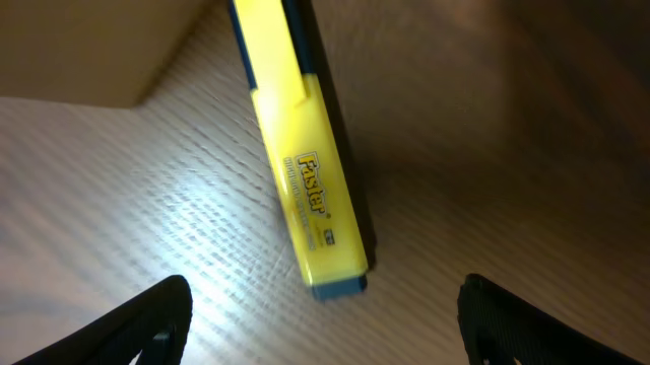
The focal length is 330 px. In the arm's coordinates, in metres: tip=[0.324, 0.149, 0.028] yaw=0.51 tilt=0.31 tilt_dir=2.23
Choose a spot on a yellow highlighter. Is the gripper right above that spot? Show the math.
Yellow highlighter: at (267, 20)
Spot straight below the gripper: (325, 265)
Error right in the picture ≈ -0.021 m
Error up in the picture ≈ 0.086 m
Picture right, in the arm's axes = (cos(yaw), sin(yaw)) = (cos(0.51), sin(0.51)) = (0.873, 0.488)
Picture up, in the arm's axes = (-sin(yaw), cos(yaw)) = (-0.488, 0.873)
Move = error right * picture right + error up * picture up = -0.021 * (0.873, 0.488) + 0.086 * (-0.488, 0.873) = (-0.060, 0.065) m
Goal = tip + move = (0.324, 0.149) + (-0.060, 0.065) = (0.264, 0.214) m
Length of the move = sqrt((-0.060)^2 + 0.065^2) = 0.088 m
Lined up (within 0.02 m)? 0.088 >= 0.02, so no
